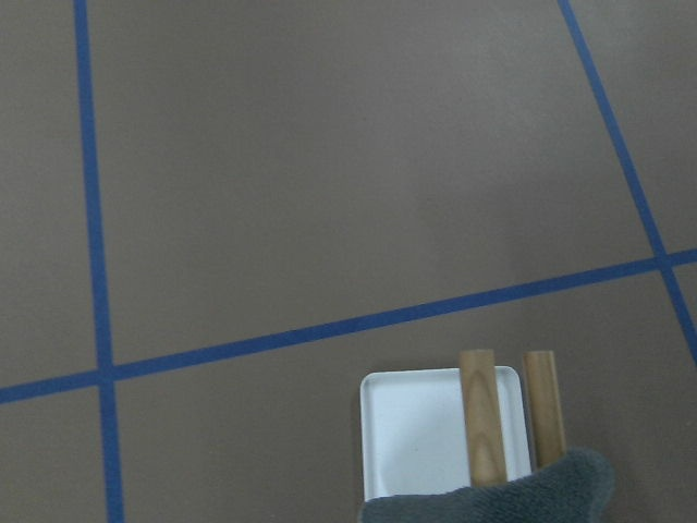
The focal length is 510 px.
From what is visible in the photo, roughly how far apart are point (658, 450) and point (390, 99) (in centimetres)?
31.4

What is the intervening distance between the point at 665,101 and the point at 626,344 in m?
0.21

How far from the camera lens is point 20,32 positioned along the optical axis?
390mm

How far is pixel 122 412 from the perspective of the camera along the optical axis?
320mm

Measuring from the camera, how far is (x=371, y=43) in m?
0.41

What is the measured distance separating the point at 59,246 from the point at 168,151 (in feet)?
0.33

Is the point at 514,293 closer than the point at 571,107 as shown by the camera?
Yes

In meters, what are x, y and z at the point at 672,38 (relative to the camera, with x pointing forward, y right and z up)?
(0.435, 0.280, 0.195)

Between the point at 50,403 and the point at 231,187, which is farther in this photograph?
the point at 231,187

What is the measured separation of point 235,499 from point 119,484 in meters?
0.07

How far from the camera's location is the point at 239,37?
0.40 m

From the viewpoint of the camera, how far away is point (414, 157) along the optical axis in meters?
0.39

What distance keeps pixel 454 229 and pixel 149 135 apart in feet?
0.77

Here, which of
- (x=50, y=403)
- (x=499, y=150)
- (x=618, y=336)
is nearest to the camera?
(x=50, y=403)

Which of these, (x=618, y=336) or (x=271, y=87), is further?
(x=271, y=87)

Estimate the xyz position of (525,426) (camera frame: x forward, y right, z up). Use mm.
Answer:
(335, 117, -107)

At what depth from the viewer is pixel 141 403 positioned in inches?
12.69

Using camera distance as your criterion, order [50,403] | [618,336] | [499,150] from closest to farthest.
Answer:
1. [50,403]
2. [618,336]
3. [499,150]

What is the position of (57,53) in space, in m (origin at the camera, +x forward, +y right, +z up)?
(0.387, -0.224, 0.162)

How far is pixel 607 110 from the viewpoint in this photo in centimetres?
41.0

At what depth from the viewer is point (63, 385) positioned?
32.2cm

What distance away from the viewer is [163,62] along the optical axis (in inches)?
15.41

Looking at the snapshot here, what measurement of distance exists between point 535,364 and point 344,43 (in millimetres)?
293
